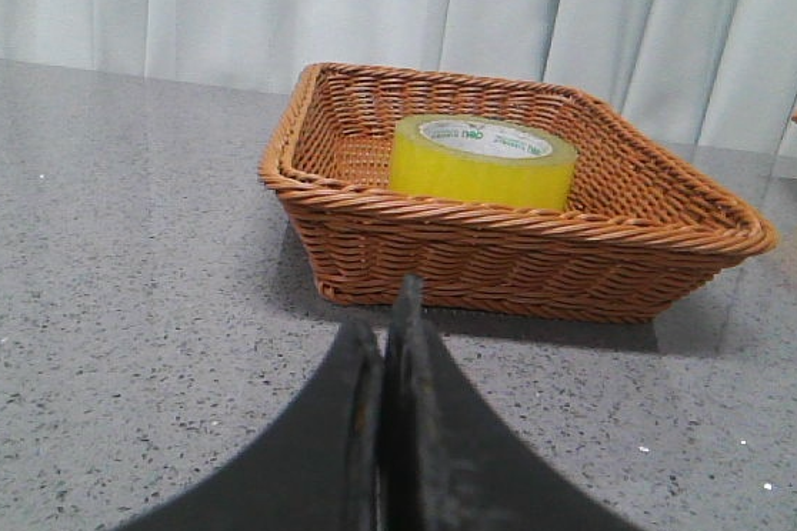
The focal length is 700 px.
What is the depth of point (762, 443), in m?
0.280
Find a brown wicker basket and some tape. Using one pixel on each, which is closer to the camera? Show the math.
Brown wicker basket: pixel (647, 231), depth ≈ 29.9 cm
Tape: pixel (467, 157), depth ≈ 37.8 cm
Depths: 29.9 < 37.8
Closer: brown wicker basket
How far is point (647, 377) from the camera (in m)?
0.315
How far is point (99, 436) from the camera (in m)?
0.238
